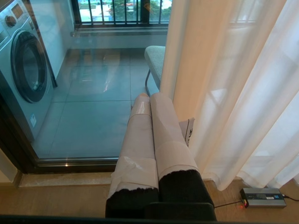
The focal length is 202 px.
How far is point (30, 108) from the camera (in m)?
0.959
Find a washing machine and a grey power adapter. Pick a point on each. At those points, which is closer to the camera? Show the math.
Washing machine: pixel (18, 65), depth: about 79.0 cm
Grey power adapter: pixel (263, 197), depth: about 118.4 cm
Depths: 79.0 < 118.4
Answer: washing machine
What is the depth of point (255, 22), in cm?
50.0
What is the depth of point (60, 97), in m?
0.911
